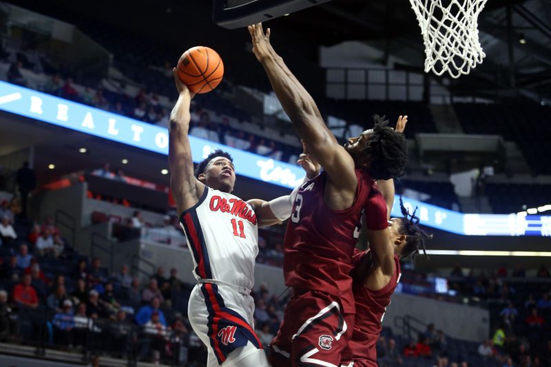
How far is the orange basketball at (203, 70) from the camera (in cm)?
477.7
